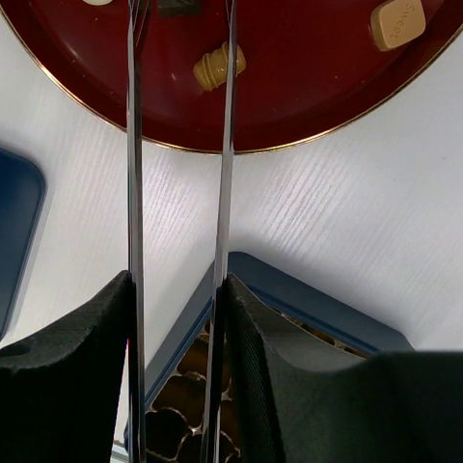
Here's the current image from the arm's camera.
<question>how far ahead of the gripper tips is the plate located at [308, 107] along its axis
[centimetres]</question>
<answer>14 centimetres or so.</answer>
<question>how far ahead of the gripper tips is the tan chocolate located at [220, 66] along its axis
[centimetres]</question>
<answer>14 centimetres or so.</answer>
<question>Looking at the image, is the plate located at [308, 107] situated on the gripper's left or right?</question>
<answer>That's right.</answer>
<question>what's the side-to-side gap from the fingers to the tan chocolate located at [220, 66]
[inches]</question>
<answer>That's 1 inch right.</answer>
